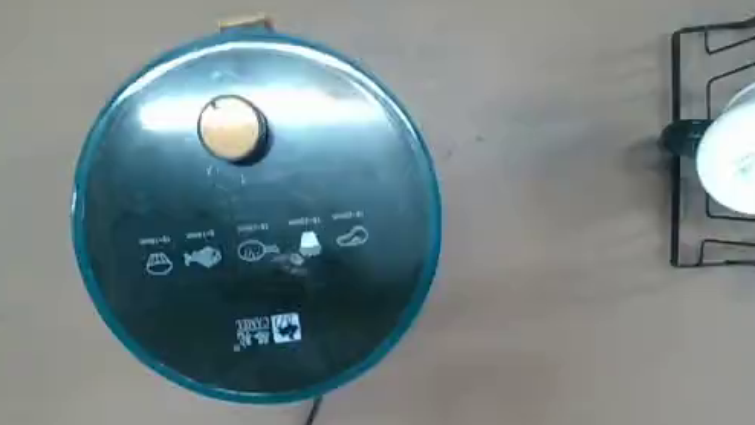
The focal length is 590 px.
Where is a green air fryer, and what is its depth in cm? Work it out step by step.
Location: (254, 217)
Opposite edges: (124, 85), (388, 350)
Apparent size = √((388 - 124)² + (350 - 85)²) = 374 px
Actual size ≈ 20.9 cm
Distance from the camera = focal length · actual size / apparent size = 590 · 20.9 / 374 = 33.0 cm
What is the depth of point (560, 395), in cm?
61.8
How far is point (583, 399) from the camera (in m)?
0.618
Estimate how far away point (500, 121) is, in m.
0.573
